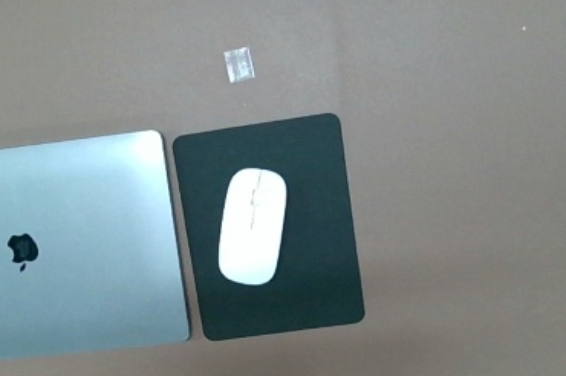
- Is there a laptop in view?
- Yes, partly in view.
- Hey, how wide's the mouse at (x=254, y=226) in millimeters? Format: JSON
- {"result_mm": 58}
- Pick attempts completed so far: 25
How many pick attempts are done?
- 25 pick attempts have been completed so far.
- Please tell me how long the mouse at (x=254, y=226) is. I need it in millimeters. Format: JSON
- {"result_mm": 111}
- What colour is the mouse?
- White.
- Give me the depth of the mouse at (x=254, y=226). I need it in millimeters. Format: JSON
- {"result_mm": 570}
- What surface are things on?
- A plain brownish surface.
